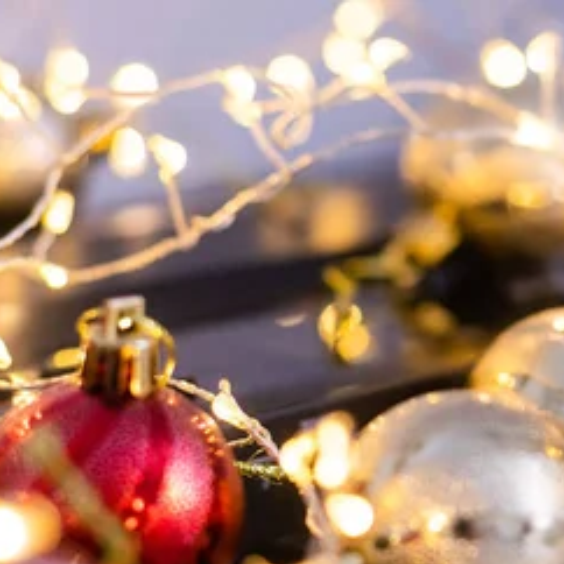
What's the actual width across the golden ornament cap at (124, 350)? Answer: 0.014 metres
Estimate how far from the lens the glitter ball ornament at (476, 511) is. Answer: 0.495 metres
Checking: how far is the golden ornament cap at (124, 350) from the glitter ball ornament at (476, 511)? Answer: 0.057 metres
